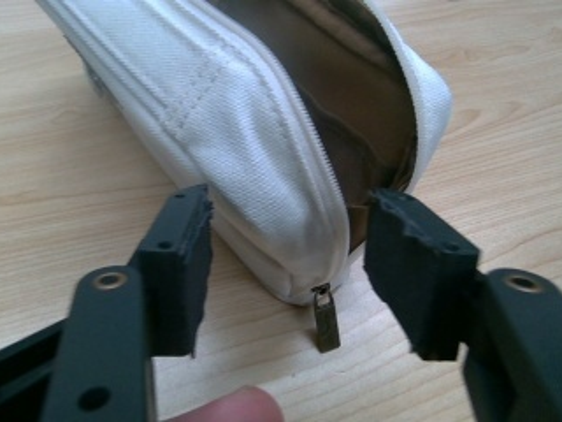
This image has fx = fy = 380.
Camera-to-point at (144, 273) range? -> Its depth is about 7.2 cm.
Camera-to-point at (432, 222) range? -> Its depth is about 8.6 cm.
Camera-to-point at (118, 167) range? -> Its depth is about 20.8 cm.
Camera-to-point at (122, 185) range? -> Its depth is about 20.2 cm.
Camera-to-point at (0, 90) range? -> Its depth is about 23.1 cm.
Camera-to-point at (43, 349) range? -> Its depth is about 6.5 cm.
what depth is the point at (60, 41) at -> It's roughly 26.6 cm from the lens.
So how far is the point at (0, 90) from the point at (432, 222)? -> My estimate is 27.0 cm.
